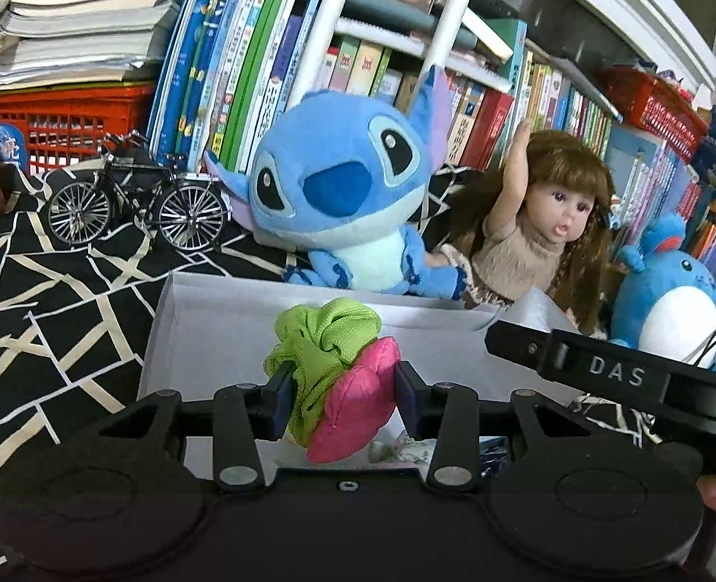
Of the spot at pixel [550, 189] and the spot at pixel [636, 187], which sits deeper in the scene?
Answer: the spot at pixel [636, 187]
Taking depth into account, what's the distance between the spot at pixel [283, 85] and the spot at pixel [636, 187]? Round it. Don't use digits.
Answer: fifty-one centimetres
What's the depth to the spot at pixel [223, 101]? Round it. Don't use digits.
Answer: thirty centimetres
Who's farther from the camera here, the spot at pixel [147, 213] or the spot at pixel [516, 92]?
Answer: the spot at pixel [516, 92]
